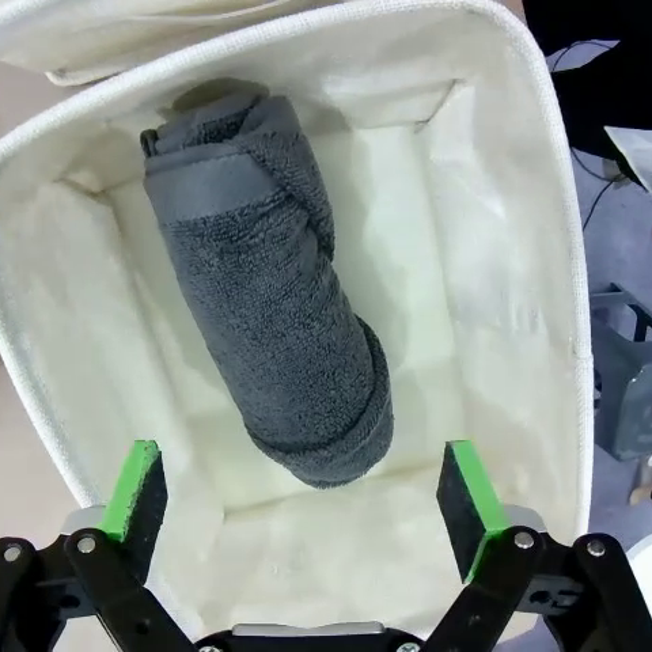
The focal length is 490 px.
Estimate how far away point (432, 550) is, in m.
0.270
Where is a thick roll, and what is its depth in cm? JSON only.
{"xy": [275, 291], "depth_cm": 20.3}
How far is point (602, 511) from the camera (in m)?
1.521
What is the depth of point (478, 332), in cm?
27.6
